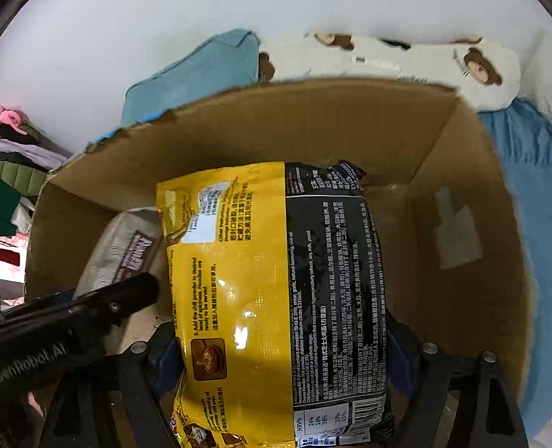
From where the picture was taken, the spot at pixel (x=248, y=365) is about 7.5cm away.
As the crow flies, the spot at pixel (x=229, y=280) to the spot at pixel (x=201, y=416) is 6.2cm.
The camera is separated from the spot at pixel (x=347, y=286) by 8.4cm.
Judging by eye, the spot at pixel (x=335, y=288) is 8.3cm from the camera.
The picture puts the spot at pixel (x=229, y=280) at a depth of 8.4cm.
The spot at pixel (x=414, y=72) and the spot at pixel (x=201, y=416) differ in depth, and the closer of them is the spot at pixel (x=201, y=416).
